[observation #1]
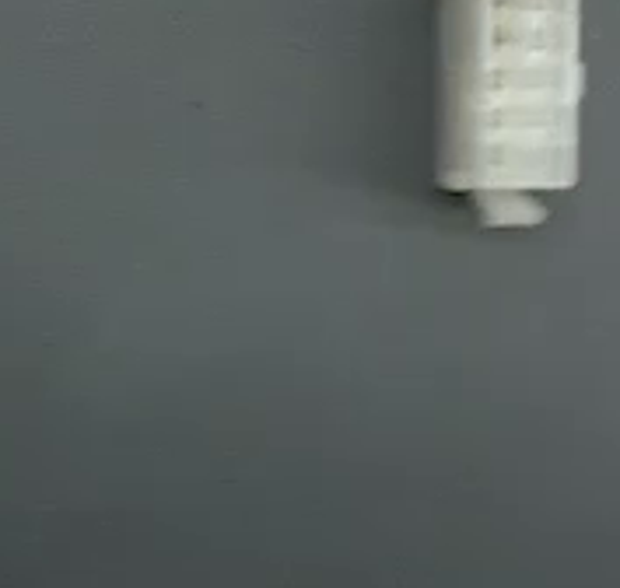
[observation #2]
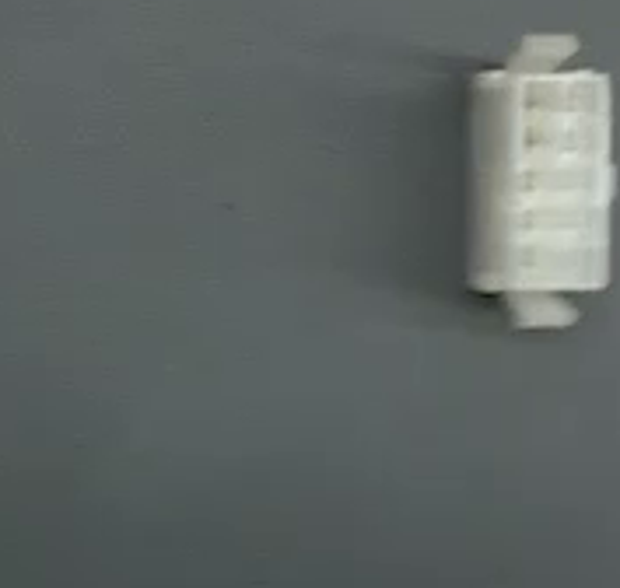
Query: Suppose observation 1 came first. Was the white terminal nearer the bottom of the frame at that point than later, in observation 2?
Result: No.
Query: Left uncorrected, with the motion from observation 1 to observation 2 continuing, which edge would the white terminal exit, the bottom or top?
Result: Bottom.
